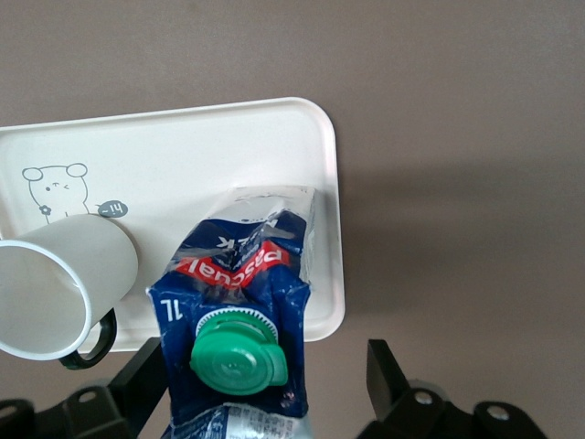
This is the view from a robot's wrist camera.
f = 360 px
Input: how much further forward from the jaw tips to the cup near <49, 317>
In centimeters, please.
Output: It's 12.8cm.
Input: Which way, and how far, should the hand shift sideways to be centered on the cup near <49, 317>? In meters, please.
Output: Close to 0.193m to the left.
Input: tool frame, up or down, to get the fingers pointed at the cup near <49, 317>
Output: Go down.
